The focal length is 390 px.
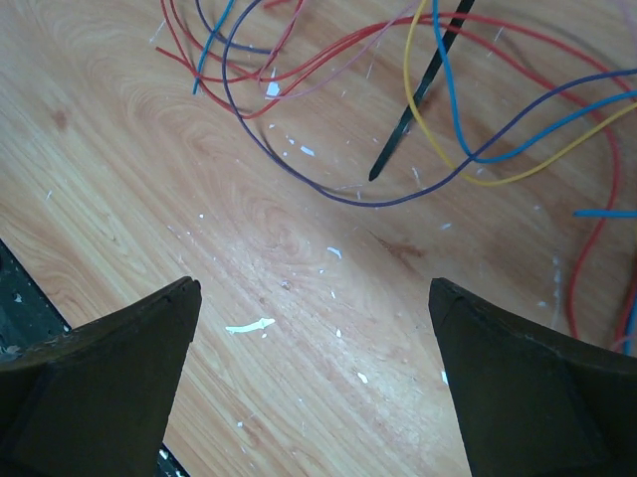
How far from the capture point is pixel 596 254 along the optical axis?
166 millimetres

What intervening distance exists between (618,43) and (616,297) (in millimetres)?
107

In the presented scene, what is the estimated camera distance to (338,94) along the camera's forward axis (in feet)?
0.669

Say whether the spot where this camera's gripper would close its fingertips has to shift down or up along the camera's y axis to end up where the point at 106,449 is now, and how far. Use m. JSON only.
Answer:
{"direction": "down", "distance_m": 0.028}

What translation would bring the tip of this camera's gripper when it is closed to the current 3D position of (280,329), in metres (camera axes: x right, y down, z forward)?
(-0.014, 0.034, 0.073)

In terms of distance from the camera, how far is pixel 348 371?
0.685 ft

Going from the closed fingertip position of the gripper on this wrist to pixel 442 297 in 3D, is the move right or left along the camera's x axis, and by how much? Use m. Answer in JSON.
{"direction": "right", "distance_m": 0.051}

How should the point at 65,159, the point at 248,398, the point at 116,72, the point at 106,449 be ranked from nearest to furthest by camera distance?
1. the point at 106,449
2. the point at 248,398
3. the point at 116,72
4. the point at 65,159

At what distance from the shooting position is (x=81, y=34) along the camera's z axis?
0.269 m

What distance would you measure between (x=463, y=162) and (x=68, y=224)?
27.2 centimetres

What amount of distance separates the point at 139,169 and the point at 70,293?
0.113 m

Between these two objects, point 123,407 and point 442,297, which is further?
point 442,297

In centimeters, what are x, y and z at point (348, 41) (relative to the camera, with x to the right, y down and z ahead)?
(1.7, -10.2, 20.1)

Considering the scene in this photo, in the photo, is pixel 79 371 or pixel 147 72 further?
pixel 147 72

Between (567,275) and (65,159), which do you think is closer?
(567,275)

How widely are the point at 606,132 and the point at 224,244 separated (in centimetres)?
19.8

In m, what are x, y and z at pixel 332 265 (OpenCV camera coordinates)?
(0.009, 0.016, 0.210)

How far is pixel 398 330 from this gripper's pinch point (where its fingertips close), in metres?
0.075

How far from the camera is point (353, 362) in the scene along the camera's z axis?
0.681 ft

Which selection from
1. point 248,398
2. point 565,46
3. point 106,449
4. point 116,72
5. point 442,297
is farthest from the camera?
point 116,72

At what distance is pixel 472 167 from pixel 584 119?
0.049m

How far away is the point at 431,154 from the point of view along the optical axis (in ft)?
0.619

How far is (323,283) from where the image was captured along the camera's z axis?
212 millimetres

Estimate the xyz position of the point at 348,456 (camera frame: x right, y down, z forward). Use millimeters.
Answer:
(18, 121, 211)

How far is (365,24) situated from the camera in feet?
0.647

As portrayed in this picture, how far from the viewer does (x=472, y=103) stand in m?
0.181
